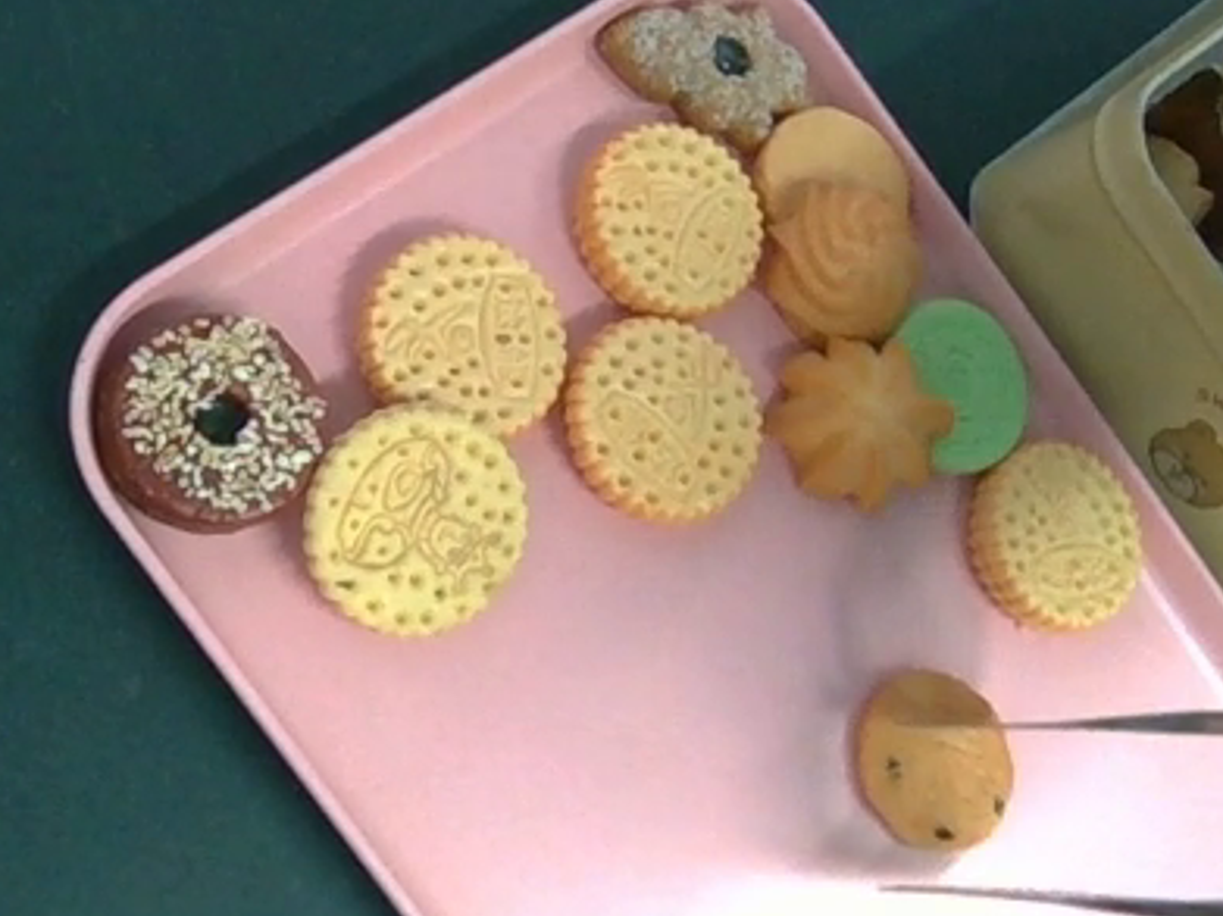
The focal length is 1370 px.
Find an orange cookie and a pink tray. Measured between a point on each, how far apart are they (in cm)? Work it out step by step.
Orange cookie: at (661, 195), depth ≈ 31.8 cm
Pink tray: at (570, 764), depth ≈ 29.2 cm
Offset in the image plane ≈ 12.9 cm
Depth offset = 31.8 − 29.2 = 2.6 cm
Total distance = √(offset in the image plane² + depth offset²) = √(12.9² + 2.6²) = 13.2 cm
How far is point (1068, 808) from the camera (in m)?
0.333
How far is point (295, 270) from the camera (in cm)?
29.4
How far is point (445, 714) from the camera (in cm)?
28.5
